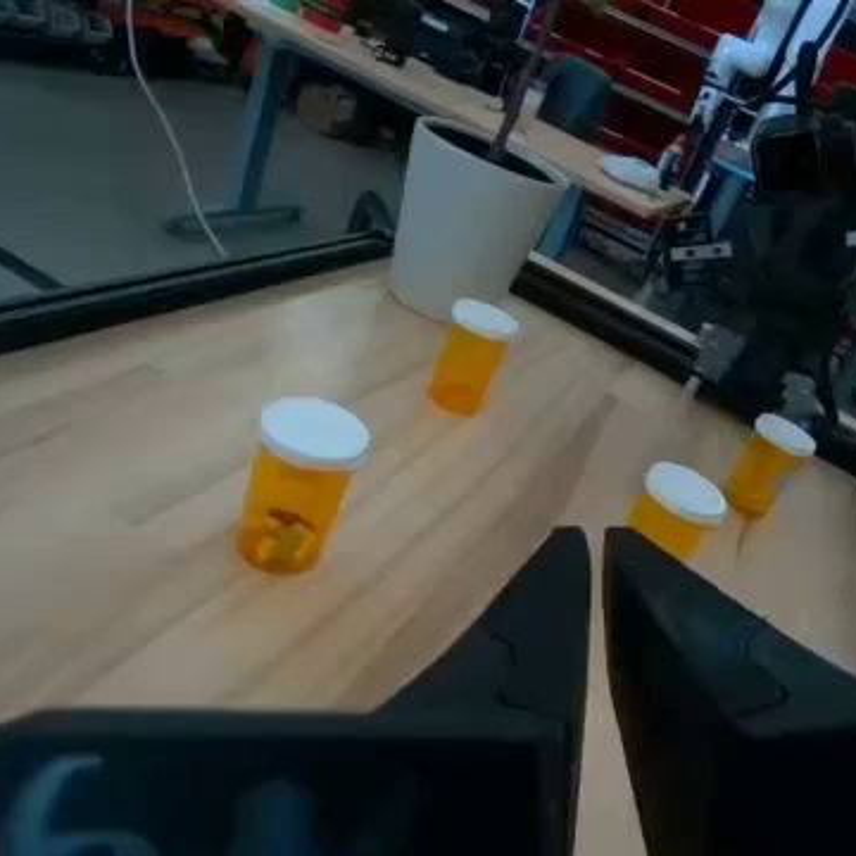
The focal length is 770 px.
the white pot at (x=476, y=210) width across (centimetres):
10.7
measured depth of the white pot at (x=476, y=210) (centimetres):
59.5
